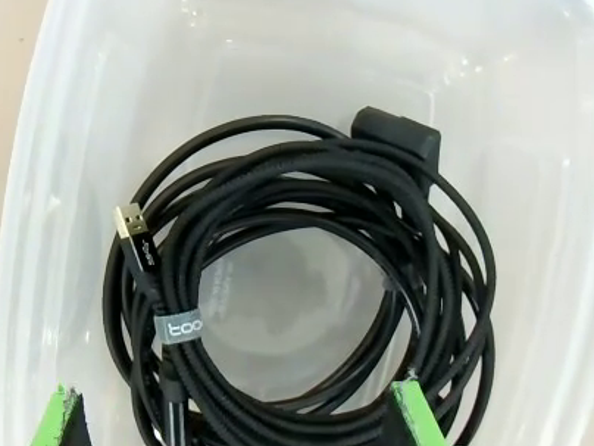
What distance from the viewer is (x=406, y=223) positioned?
0.740ft

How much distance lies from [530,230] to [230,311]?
5.83 inches

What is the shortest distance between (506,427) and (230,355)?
0.454 feet

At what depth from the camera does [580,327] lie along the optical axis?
185mm

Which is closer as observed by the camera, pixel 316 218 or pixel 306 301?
pixel 316 218

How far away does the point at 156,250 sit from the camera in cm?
20.7

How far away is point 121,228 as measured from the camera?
0.197 meters

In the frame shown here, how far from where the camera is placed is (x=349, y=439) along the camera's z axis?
213 mm

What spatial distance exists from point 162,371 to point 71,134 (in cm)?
10.5

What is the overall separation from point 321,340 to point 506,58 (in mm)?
170

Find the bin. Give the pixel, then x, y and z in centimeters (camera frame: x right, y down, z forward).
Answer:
(61, 118), at (-7.1, -3.3, 14.9)

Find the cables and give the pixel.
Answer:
(299,340)

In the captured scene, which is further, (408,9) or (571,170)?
(408,9)

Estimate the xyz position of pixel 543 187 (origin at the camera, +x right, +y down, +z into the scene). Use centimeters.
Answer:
(10.9, -1.7, 21.9)

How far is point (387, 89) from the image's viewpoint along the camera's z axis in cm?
26.2

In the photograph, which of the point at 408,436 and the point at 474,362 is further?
the point at 474,362

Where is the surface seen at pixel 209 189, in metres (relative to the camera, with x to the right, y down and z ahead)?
(-0.034, -0.013, 0.208)

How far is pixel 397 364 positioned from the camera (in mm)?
268

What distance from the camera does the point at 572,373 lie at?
7.28 inches
